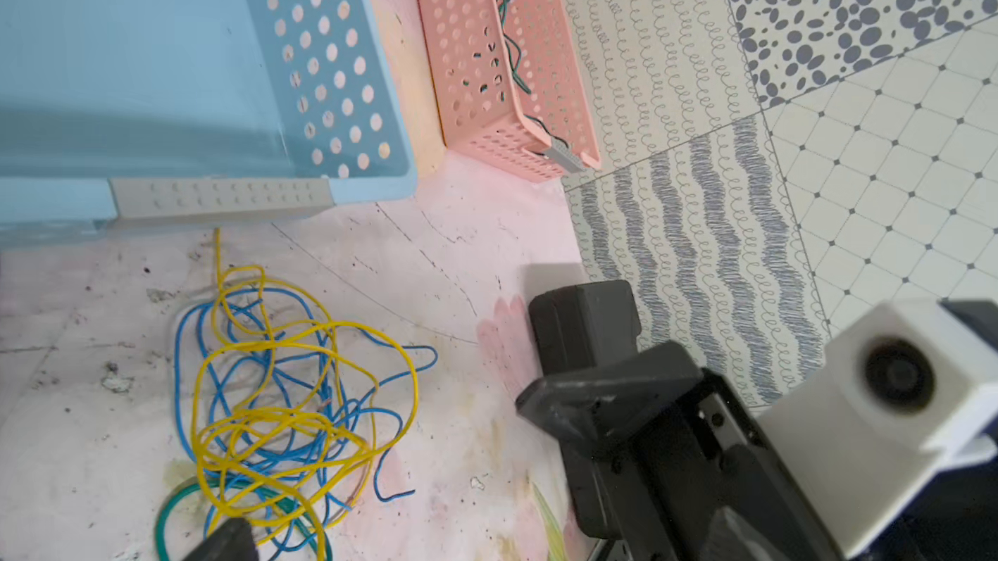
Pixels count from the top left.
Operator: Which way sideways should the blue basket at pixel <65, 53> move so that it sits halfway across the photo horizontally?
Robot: right
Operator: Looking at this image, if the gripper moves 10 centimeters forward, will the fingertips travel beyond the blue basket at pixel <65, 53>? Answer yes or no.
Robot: no
